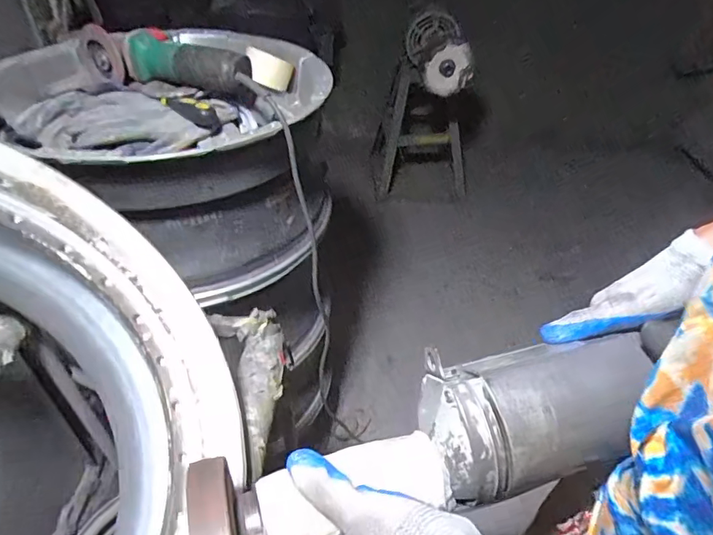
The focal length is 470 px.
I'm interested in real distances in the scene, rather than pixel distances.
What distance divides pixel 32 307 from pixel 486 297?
1.67 meters

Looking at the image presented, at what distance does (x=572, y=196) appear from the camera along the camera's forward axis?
2.10m

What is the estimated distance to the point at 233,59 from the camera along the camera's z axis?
0.63 meters

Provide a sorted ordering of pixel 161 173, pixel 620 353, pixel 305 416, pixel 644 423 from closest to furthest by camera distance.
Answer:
pixel 644 423 < pixel 620 353 < pixel 161 173 < pixel 305 416

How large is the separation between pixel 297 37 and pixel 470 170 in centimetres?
97.8

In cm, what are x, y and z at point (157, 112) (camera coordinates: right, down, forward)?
(-28.1, -21.8, 66.9)

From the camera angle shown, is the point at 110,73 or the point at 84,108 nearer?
the point at 84,108

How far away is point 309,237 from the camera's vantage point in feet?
2.64

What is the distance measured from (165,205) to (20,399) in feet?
2.40

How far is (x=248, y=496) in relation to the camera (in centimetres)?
35.4

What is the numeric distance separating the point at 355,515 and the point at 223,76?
0.58 metres

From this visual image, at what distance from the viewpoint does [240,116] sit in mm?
704

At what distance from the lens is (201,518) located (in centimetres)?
32.7

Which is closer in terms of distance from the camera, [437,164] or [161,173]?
[161,173]

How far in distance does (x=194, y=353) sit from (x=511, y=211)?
71.34 inches

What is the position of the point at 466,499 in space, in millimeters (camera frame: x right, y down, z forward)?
(82, 173, 356)

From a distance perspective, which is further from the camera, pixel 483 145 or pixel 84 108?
pixel 483 145

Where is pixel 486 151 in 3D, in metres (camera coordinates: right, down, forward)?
(0.591, -0.524, 2.150)

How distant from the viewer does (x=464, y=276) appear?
1959 millimetres

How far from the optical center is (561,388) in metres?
0.37

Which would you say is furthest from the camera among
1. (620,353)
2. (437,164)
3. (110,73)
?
(437,164)

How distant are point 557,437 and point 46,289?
1.719 feet

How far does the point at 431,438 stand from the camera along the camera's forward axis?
0.37 meters
